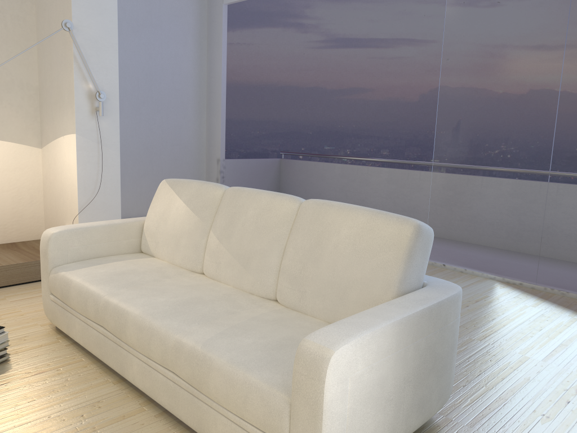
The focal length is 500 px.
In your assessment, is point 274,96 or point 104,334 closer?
point 104,334

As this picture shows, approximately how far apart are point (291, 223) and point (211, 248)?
53 cm

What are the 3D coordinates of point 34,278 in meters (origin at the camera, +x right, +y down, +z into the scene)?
(-1.87, 0.45, 3.67)

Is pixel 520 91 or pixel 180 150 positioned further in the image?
pixel 180 150

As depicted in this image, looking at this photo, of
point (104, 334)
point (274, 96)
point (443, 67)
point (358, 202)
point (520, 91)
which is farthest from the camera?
point (274, 96)

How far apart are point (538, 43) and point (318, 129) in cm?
616

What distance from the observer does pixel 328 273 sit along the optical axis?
6.87 feet

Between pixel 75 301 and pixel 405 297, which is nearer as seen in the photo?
pixel 405 297

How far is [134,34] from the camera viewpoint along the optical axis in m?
5.93

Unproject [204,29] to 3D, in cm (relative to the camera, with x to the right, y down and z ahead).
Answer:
(-111, -247, 660)

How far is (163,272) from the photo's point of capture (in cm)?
271

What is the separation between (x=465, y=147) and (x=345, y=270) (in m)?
2.74

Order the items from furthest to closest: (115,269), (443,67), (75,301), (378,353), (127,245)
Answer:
1. (443,67)
2. (127,245)
3. (115,269)
4. (75,301)
5. (378,353)

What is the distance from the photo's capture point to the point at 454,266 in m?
4.47

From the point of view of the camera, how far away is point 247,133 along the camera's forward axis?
997cm

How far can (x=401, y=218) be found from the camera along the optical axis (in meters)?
1.98

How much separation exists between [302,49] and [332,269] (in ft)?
27.2

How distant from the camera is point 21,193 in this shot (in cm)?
418

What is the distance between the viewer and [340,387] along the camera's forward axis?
1434mm

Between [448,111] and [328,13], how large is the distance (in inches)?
233

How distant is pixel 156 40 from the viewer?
6.13m

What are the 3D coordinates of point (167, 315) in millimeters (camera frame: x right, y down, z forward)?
(-510, 416, 2100)

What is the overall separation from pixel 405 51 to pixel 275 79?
253 centimetres
